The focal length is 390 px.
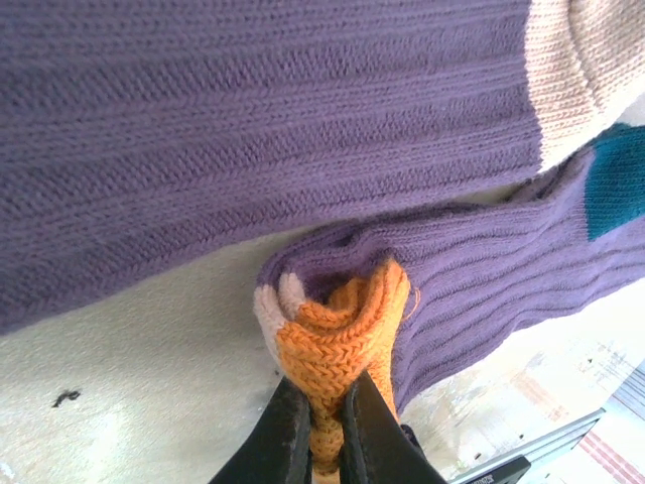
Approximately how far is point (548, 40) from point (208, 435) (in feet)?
0.44

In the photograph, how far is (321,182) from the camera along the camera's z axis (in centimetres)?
7.4

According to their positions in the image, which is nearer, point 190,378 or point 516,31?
point 516,31

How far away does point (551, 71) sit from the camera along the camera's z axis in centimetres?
8.3

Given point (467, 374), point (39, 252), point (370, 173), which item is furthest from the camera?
point (467, 374)

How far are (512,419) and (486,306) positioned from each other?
21.4cm

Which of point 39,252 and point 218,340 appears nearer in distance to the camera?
point 39,252

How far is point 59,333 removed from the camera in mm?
77

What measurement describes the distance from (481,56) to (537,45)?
0.01 metres

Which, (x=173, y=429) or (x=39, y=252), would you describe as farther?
(x=173, y=429)

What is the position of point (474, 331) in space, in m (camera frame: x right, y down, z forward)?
(0.056, 0.033, 0.140)

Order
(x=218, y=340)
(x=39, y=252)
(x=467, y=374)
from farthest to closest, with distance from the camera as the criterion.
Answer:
(x=467, y=374)
(x=218, y=340)
(x=39, y=252)

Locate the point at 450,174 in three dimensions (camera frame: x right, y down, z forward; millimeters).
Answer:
(29, -14, 87)

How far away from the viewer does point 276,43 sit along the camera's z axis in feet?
0.19

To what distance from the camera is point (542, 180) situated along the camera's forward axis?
120 millimetres

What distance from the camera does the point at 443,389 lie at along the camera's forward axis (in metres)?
0.19

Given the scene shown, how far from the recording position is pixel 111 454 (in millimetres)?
102

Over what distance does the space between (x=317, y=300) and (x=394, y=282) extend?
0.02 m

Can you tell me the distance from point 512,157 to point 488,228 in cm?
2.6

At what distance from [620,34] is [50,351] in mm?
129

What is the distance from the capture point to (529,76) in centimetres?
8.4

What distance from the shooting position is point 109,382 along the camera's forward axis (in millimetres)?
89

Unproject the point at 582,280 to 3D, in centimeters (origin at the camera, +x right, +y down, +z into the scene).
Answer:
(11.0, 1.7, 16.3)
